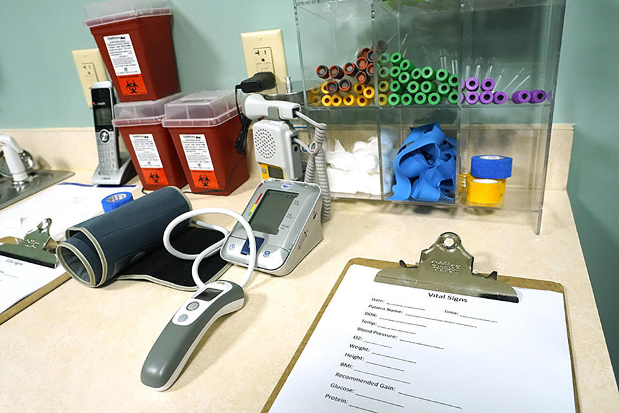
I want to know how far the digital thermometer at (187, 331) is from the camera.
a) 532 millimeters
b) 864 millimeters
a) 532 millimeters

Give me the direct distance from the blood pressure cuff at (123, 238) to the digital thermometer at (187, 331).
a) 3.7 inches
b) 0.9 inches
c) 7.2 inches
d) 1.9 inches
c) 7.2 inches

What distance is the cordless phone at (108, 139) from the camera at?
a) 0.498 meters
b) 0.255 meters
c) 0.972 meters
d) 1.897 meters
c) 0.972 meters

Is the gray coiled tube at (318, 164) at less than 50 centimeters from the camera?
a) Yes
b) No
b) No

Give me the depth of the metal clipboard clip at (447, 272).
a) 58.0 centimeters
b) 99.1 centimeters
a) 58.0 centimeters

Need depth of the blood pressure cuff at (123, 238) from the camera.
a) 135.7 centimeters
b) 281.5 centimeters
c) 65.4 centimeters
c) 65.4 centimeters

